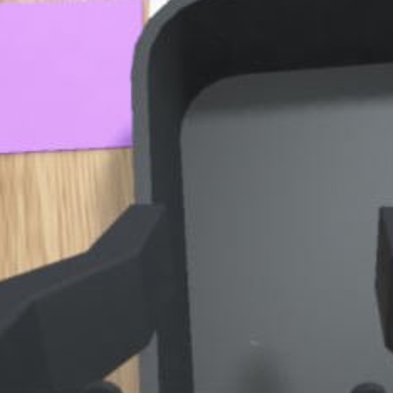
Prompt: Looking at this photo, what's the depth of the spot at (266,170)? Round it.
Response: 22 cm

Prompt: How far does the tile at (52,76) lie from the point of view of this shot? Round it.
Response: 24 cm

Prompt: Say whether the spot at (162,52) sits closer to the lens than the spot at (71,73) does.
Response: yes

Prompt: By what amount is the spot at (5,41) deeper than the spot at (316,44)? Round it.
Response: 4 cm

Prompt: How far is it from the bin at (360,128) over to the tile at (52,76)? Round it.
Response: 13 cm

